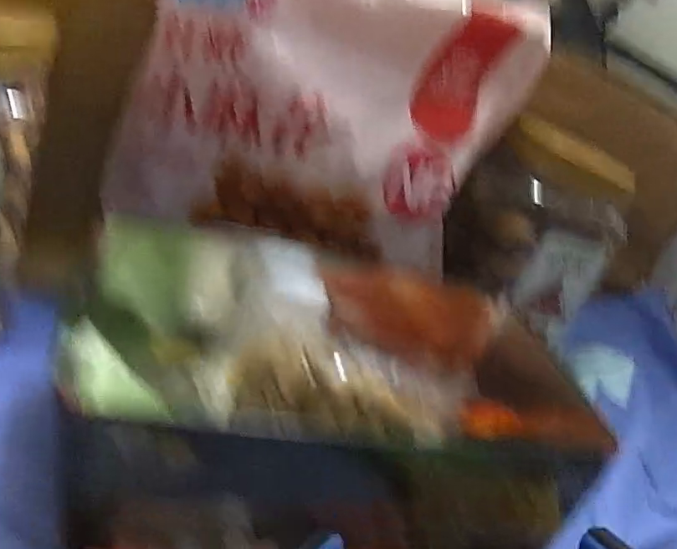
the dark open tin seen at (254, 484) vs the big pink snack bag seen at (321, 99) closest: dark open tin
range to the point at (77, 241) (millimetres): 350
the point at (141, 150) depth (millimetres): 305
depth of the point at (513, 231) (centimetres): 37
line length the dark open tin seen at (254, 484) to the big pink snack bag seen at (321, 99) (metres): 0.20
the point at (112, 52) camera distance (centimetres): 31
